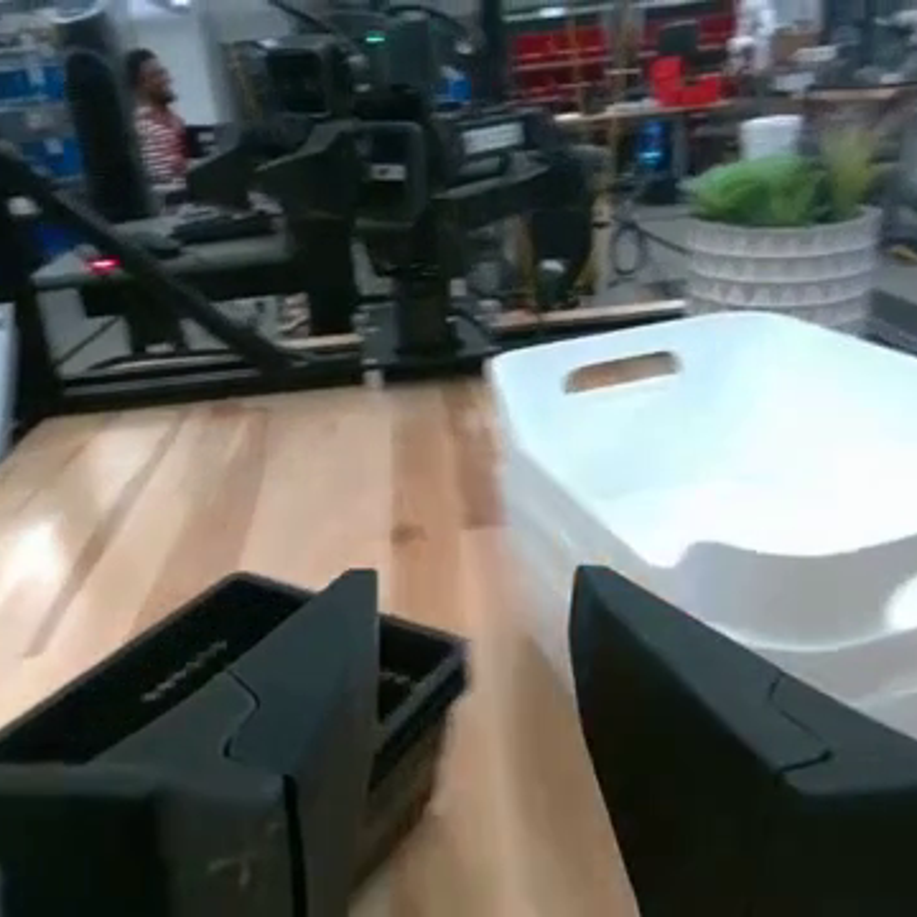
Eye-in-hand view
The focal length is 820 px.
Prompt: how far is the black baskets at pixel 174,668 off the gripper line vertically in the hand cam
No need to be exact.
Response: 13cm down

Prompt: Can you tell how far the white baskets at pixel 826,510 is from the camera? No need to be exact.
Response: 37cm

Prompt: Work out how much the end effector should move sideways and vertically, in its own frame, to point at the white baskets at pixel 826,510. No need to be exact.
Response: 18cm to the right, then 10cm down

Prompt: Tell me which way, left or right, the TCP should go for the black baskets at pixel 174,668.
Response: left

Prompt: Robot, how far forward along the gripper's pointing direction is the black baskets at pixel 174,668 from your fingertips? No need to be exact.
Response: 17cm

